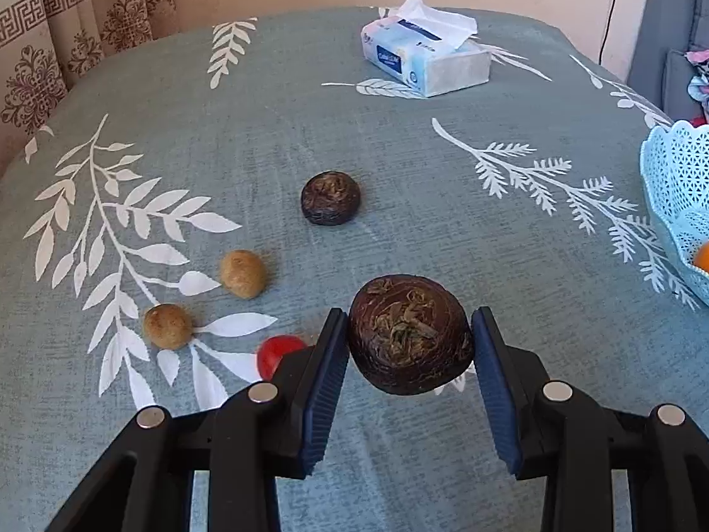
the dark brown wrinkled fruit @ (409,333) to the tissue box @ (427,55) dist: 31.0 centimetres
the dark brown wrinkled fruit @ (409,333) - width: 3.7 centimetres
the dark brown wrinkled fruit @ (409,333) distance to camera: 10.6 centimetres
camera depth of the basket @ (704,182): 28.8 centimetres
